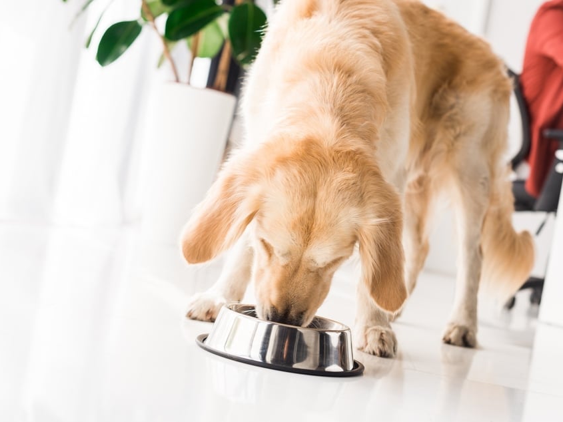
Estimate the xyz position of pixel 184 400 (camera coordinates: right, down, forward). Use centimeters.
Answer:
(-18, 36, 135)

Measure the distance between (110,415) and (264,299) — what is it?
57 cm

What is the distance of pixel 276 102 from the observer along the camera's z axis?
2.02 meters

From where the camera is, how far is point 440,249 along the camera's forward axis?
6.46 metres

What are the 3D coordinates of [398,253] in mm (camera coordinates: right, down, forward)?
(288, 104, 1754)

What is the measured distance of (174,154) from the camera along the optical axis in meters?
4.13

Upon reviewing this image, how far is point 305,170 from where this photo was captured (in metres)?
1.66

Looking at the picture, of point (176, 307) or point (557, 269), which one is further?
point (557, 269)

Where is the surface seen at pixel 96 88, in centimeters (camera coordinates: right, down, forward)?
(-107, -71, 416)

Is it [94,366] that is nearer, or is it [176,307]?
[94,366]

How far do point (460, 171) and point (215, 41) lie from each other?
6.46 ft

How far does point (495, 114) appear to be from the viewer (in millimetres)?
3035

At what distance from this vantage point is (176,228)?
4189mm

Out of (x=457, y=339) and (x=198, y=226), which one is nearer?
(x=198, y=226)

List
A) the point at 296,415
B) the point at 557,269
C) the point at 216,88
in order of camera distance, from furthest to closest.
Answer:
the point at 216,88, the point at 557,269, the point at 296,415

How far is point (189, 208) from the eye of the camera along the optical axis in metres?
4.19

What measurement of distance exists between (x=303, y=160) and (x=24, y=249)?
5.24 feet

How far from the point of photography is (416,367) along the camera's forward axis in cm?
206

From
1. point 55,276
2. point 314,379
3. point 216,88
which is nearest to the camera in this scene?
point 314,379

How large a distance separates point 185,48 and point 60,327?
373 centimetres

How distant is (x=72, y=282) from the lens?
2.37 meters

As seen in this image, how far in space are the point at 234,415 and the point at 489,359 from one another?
1403 mm

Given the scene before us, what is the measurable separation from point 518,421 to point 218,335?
743 mm
